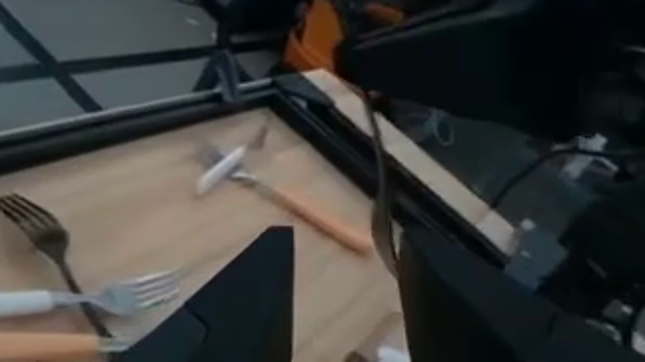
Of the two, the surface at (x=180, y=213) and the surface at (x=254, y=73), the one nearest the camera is the surface at (x=180, y=213).
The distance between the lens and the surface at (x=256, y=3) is 294.3 centimetres.
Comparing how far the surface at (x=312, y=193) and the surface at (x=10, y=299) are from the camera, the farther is the surface at (x=312, y=193).
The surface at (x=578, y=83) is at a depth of 21.5 centimetres.
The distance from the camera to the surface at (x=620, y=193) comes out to 57.4 centimetres.
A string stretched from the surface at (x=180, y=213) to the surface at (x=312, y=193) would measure 16.1 centimetres.
